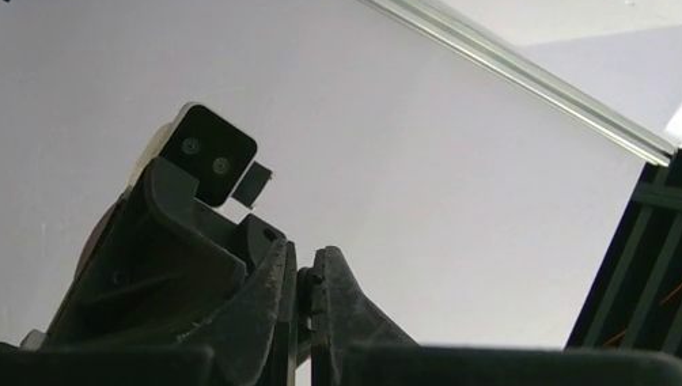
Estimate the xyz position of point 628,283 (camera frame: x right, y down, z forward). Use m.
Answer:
(1.063, 0.335, 2.233)

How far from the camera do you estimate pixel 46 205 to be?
639mm

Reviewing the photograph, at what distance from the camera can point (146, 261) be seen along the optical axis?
21.1 centimetres

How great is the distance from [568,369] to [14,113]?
27.08 inches

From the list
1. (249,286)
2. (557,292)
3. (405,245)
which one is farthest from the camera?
(557,292)

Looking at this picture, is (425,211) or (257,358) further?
(425,211)

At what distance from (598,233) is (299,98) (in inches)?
21.01

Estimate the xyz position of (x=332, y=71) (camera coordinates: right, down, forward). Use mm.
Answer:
(-12, -152, 730)

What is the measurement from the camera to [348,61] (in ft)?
2.415

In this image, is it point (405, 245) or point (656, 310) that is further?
point (656, 310)

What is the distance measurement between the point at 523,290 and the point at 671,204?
1.596m

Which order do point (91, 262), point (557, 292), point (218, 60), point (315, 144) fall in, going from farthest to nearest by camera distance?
point (557, 292) → point (315, 144) → point (218, 60) → point (91, 262)

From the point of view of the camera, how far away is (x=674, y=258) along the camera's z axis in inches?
83.42

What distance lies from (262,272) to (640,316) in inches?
91.90

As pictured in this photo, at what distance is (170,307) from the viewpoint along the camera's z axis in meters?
0.171

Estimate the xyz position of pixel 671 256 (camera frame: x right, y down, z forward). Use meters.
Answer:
(1.167, 0.223, 2.131)

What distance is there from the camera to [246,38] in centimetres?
68.4

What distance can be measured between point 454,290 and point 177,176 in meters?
0.672

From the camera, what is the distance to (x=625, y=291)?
7.331 ft

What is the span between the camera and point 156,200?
0.708 ft

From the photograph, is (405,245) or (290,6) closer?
(290,6)

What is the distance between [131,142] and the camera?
659 mm

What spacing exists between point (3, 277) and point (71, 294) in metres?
0.517
